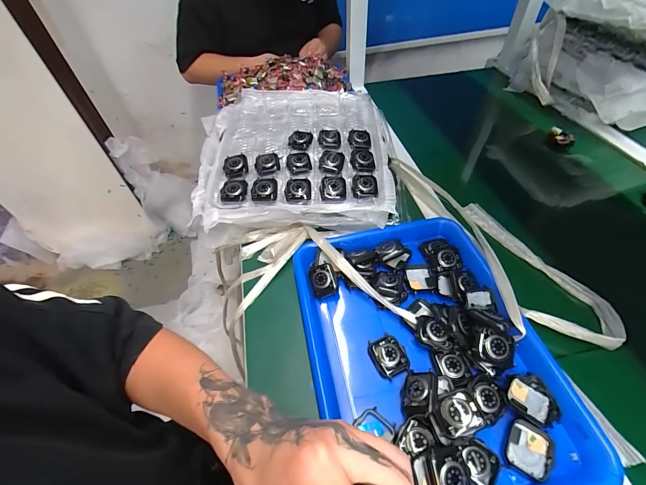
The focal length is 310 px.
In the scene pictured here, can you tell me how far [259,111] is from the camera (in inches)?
23.52

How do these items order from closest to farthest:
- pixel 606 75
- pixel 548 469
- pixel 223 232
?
pixel 548 469 < pixel 223 232 < pixel 606 75

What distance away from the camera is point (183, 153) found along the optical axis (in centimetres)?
155.2

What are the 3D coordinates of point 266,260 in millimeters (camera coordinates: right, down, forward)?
(-82, 27, 455)

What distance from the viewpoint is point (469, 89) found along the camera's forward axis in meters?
0.934

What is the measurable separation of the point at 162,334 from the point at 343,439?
24.4 centimetres

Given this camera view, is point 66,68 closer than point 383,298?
No

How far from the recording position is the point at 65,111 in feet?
3.367

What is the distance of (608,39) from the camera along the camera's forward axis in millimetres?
580

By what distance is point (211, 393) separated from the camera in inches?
10.35

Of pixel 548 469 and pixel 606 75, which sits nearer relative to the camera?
pixel 548 469

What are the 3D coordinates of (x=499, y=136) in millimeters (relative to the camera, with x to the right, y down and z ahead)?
(489, -293, 856)

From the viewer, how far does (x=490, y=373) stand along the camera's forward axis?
13.24 inches

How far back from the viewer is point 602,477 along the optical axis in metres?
0.262

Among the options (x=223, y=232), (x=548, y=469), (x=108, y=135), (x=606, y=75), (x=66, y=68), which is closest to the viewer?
(x=548, y=469)

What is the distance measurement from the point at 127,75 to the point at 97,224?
2.071 ft

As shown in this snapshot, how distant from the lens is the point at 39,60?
921mm

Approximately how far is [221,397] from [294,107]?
0.509m

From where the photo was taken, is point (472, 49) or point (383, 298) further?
point (472, 49)

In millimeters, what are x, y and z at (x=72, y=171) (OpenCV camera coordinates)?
(-939, -268, 1162)

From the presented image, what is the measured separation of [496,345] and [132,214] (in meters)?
1.404

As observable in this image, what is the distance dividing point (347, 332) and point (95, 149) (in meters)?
1.201

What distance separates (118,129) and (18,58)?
0.329 meters
